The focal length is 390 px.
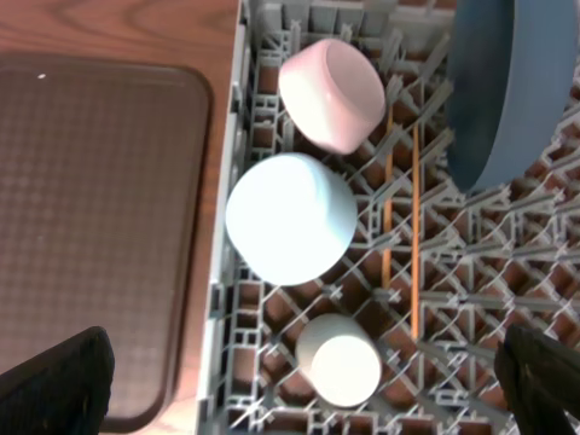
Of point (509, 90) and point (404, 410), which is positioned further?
point (404, 410)

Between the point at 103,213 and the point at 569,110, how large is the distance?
55.7 centimetres

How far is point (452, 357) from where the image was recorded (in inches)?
15.86

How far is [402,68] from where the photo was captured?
47.6 cm

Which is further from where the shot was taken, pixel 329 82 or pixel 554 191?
pixel 554 191

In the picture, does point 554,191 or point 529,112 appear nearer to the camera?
point 529,112

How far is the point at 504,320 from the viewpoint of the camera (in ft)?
1.35

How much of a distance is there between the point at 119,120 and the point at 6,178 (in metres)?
0.14

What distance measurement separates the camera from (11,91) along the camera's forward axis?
476 mm

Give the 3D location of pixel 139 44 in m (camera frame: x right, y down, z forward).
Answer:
(-0.189, -0.218, 0.494)

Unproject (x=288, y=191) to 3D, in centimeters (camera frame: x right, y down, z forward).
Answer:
(-0.1, -2.2, 32.7)

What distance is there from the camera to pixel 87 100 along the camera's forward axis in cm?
47.6

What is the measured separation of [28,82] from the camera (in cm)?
47.8

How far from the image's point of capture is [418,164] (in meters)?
0.45

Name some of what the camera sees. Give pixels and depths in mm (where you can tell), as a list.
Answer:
- dishwasher rack (224, 352)
- chopsticks (415, 230): 432 mm
- cream bowl (332, 94): 357 mm
- plate (514, 85): 231 mm
- cup (338, 364): 329 mm
- light blue bowl (291, 218): 313 mm

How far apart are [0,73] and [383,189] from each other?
1.580 ft

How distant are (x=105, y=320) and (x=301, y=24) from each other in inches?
16.06

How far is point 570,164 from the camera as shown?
0.44 m
